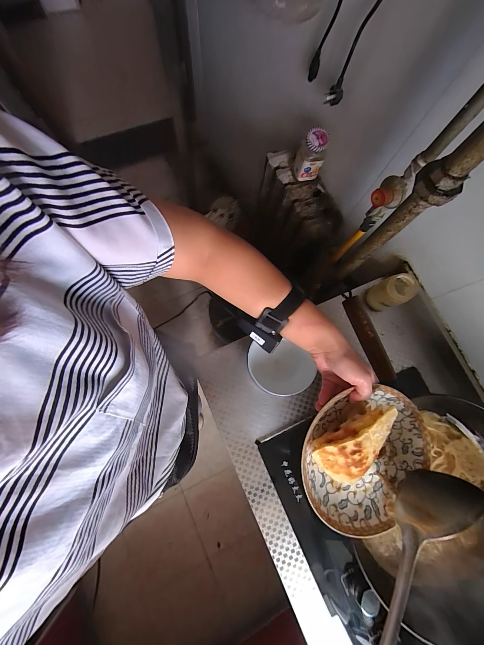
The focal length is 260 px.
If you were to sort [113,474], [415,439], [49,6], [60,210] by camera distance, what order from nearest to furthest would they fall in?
[60,210]
[113,474]
[415,439]
[49,6]

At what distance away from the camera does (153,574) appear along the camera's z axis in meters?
1.145

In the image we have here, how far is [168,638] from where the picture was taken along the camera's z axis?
1026mm

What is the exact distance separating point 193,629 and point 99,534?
129.9cm

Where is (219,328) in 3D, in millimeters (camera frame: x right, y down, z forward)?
(-87, 23, 1024)

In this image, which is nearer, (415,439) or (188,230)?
(188,230)

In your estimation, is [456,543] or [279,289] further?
[456,543]

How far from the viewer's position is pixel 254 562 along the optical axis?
1147mm

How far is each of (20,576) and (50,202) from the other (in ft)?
0.820

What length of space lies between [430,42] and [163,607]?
1.864 metres

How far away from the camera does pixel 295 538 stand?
1.675 feet

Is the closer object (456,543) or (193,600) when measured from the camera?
(456,543)

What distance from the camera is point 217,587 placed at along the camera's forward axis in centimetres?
112.0

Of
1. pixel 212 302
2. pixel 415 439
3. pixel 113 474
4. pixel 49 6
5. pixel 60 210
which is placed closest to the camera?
pixel 60 210

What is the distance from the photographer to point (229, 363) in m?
0.577

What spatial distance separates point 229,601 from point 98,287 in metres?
1.480

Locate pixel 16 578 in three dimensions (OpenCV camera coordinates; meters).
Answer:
(-0.147, 0.167, 0.170)

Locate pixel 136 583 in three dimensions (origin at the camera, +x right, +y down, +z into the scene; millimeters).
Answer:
(-454, 1127, 1123)

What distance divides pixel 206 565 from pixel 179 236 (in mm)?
1468

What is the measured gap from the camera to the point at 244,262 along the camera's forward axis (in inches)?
12.48

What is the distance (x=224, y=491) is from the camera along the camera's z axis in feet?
4.037

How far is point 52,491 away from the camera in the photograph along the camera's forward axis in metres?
0.197

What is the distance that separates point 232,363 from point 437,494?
0.388 m
